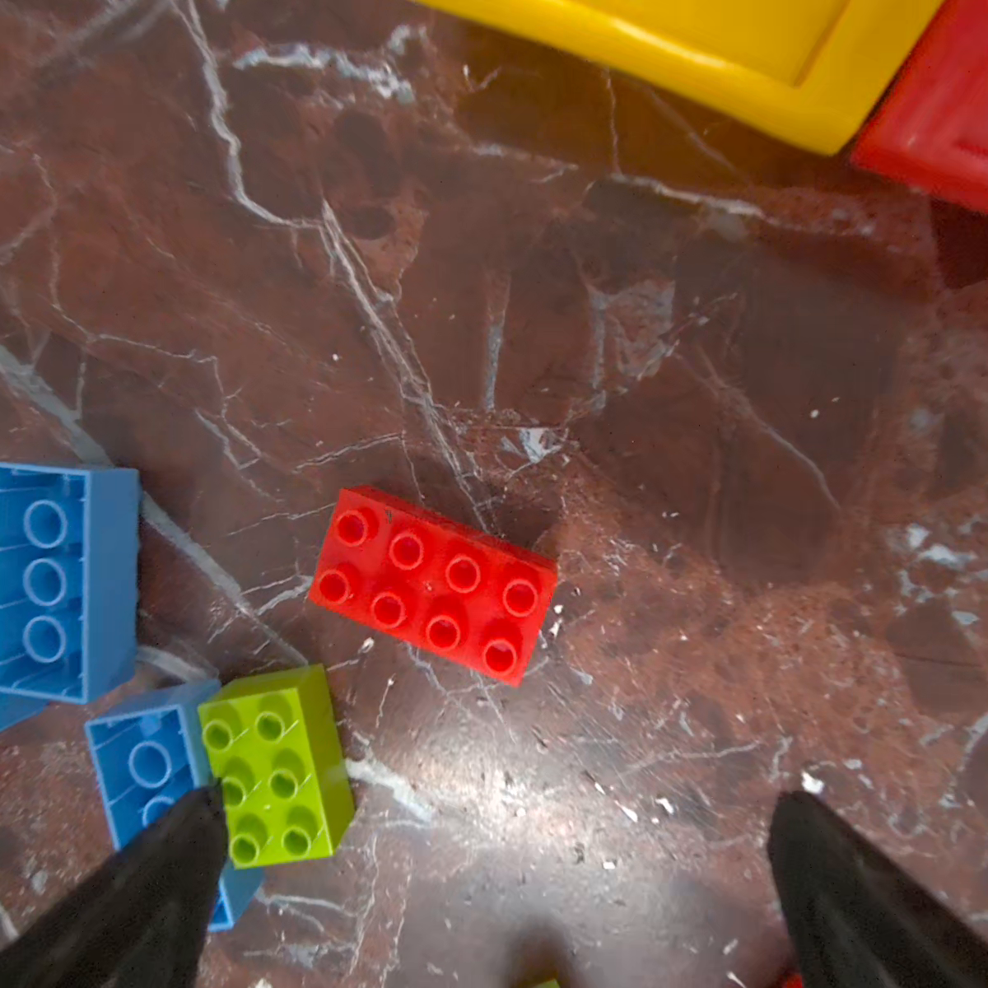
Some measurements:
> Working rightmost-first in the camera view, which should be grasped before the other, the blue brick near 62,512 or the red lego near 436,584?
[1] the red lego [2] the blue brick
[1] the red lego
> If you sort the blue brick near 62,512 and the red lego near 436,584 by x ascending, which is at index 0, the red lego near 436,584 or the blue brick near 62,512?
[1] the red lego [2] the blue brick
[2] the blue brick
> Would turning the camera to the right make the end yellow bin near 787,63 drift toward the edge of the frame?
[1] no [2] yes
[1] no
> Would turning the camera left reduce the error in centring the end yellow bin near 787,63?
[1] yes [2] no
[2] no
